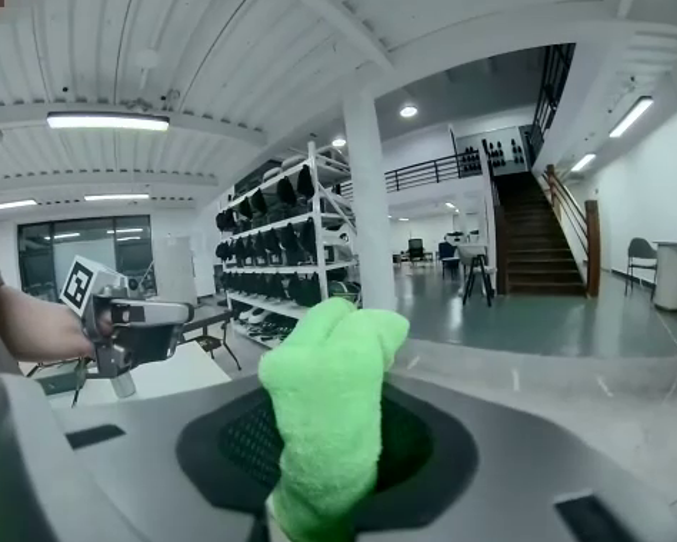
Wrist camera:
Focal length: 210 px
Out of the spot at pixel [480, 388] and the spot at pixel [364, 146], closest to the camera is the spot at pixel [480, 388].
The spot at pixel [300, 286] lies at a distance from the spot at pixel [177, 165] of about 11ft.
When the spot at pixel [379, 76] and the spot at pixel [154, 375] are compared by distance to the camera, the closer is the spot at pixel [154, 375].
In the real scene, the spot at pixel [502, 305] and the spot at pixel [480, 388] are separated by 5ft, point to point.
